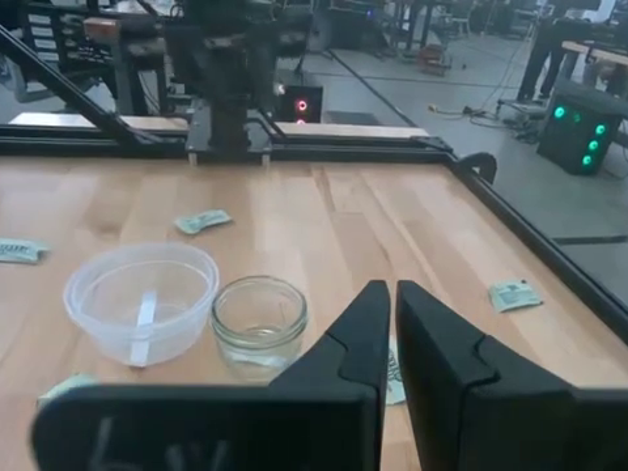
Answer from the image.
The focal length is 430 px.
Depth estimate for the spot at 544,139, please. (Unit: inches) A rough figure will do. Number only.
134
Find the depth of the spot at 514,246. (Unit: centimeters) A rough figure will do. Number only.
52
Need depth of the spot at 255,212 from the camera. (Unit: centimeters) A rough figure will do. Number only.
54
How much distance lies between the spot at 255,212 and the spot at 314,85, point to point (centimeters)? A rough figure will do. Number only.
232
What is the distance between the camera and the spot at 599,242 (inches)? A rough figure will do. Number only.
88
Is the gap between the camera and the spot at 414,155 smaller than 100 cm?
Yes
